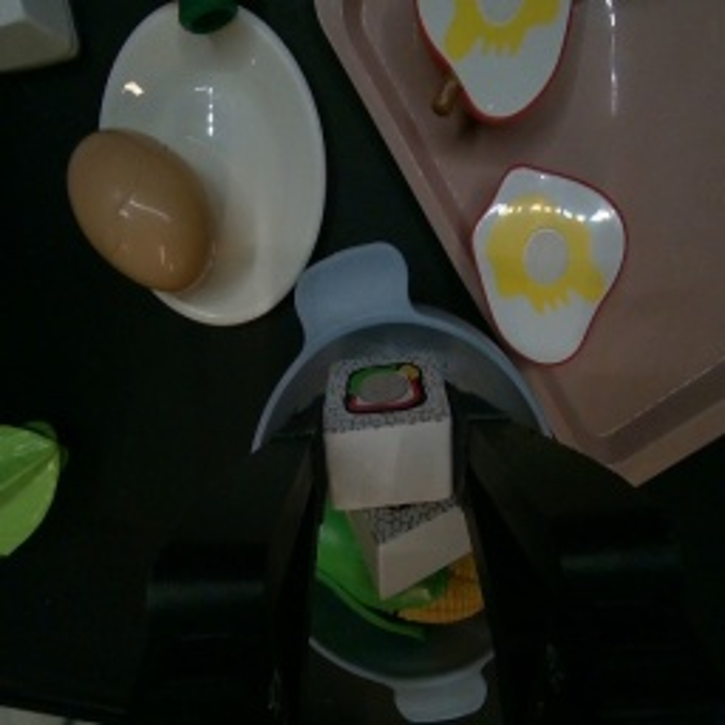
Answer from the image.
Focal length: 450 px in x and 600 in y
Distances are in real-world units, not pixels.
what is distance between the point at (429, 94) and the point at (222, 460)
roughly 8 inches
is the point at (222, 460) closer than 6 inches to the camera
no
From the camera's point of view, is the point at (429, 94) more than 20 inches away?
no
